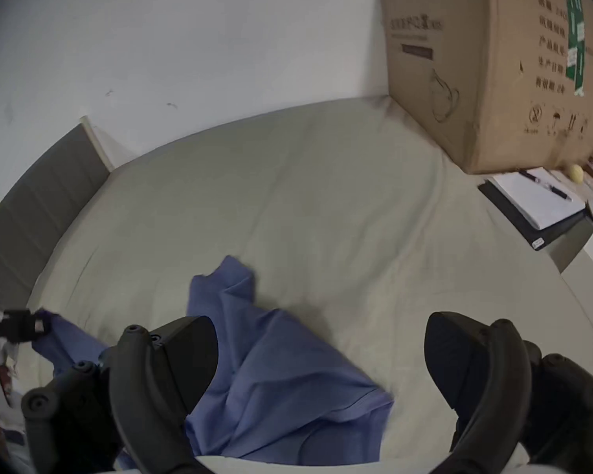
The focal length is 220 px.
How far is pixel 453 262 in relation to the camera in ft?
0.78

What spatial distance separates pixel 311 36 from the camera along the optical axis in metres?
0.59

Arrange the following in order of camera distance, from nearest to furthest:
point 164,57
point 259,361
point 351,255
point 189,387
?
point 189,387, point 259,361, point 351,255, point 164,57

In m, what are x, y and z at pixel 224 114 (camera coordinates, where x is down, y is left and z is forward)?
(-0.509, 0.319, 0.827)

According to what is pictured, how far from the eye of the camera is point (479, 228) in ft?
0.84

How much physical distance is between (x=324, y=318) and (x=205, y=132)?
887 millimetres

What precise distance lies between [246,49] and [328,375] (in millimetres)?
967

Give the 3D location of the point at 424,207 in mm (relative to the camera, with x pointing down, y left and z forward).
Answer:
(-43, -198, 307)

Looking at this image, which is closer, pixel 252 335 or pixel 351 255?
pixel 252 335

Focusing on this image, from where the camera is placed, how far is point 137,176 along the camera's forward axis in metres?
0.71

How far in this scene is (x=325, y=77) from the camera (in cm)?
70.5

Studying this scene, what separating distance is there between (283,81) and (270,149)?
411mm

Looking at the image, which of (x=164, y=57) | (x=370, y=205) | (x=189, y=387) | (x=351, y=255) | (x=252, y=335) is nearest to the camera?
(x=189, y=387)

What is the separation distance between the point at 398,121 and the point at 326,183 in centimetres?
34.4

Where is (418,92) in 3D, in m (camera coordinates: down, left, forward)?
(-0.393, -0.330, 0.464)

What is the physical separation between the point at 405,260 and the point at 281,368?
19.5 cm

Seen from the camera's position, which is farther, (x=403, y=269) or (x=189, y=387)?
(x=403, y=269)

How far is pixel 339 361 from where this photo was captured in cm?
20.2

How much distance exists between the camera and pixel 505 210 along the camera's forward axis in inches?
10.05

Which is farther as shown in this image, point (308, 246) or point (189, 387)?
point (308, 246)

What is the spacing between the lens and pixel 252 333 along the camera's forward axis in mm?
246

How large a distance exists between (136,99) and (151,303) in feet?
3.27

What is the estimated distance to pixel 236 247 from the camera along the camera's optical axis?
0.34m
